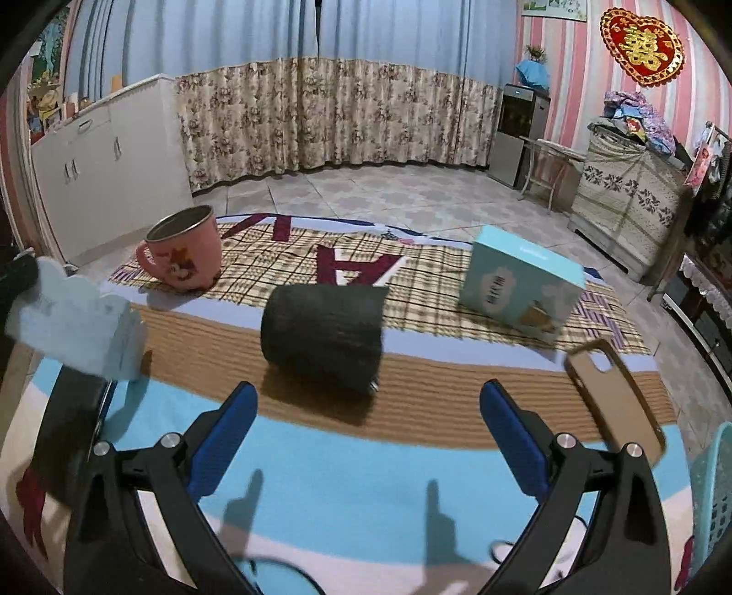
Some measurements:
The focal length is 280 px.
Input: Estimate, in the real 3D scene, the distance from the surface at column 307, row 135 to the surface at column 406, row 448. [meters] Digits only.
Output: 2.206
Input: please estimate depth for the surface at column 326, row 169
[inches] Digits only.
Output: 86.1
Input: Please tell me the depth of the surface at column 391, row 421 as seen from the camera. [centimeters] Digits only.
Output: 17.1
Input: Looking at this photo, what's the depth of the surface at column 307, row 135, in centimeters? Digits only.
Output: 184.3
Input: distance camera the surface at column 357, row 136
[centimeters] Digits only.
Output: 202.7
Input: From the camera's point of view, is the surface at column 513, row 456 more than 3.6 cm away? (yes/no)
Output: yes
